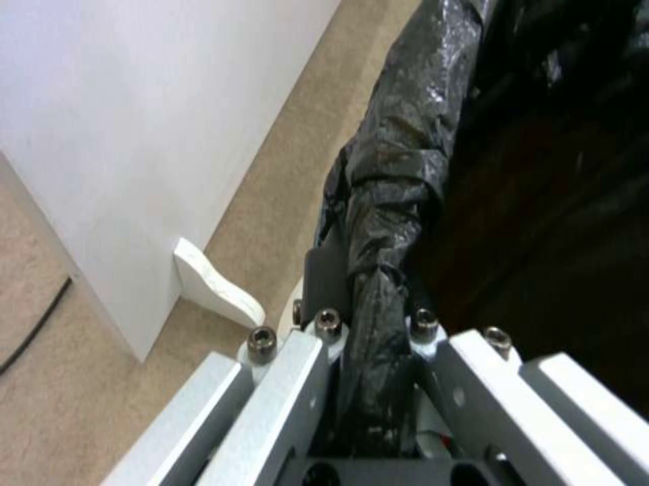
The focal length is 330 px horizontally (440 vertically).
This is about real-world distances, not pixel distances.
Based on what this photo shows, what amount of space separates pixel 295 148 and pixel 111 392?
487 mm

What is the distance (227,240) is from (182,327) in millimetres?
143

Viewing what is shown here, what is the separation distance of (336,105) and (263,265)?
0.399 m

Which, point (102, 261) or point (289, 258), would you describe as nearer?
point (102, 261)

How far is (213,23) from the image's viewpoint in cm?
40.1

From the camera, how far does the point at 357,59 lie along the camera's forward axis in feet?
3.097

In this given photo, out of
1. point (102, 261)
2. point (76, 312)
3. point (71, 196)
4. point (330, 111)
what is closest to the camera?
point (71, 196)

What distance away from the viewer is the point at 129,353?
455 millimetres

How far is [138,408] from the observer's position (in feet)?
1.552

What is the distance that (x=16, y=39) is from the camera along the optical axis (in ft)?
0.666

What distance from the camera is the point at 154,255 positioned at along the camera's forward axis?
0.425 metres

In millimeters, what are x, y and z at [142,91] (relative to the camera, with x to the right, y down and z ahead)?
(-176, -109, 317)

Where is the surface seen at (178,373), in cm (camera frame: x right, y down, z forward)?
(-22.2, 15.1, 50.2)

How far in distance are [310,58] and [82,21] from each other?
723 millimetres

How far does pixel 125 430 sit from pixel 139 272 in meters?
0.186

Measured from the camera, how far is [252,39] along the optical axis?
1.690ft

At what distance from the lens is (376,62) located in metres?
0.954

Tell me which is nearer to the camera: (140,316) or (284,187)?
(140,316)

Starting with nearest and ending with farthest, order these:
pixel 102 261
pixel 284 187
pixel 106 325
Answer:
1. pixel 102 261
2. pixel 106 325
3. pixel 284 187

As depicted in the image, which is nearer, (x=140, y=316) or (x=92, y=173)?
(x=92, y=173)

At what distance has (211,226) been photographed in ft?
1.881

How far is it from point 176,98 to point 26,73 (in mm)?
167

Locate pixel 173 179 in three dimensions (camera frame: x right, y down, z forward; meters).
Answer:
(-0.190, -0.060, 0.415)
